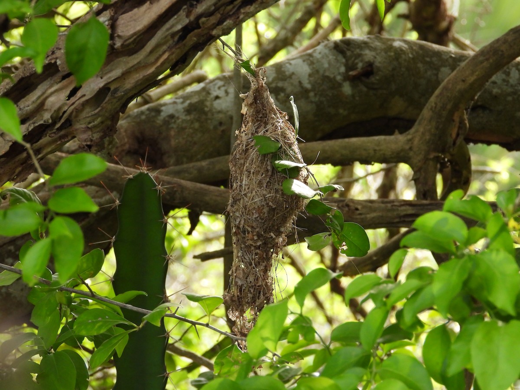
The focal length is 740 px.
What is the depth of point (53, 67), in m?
0.800
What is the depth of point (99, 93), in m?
0.818
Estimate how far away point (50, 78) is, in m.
0.805
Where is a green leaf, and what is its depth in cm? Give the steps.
Location: (86, 49)
Opposite edges: (78, 85), (93, 16)
Apparent size = √((93 − 78)² + (85 − 16)²) = 71 px
Physical size ≈ 5.3 cm
Depth = focal length × physical size / apparent size = 740 × 5.3 / 71 = 55.2 cm
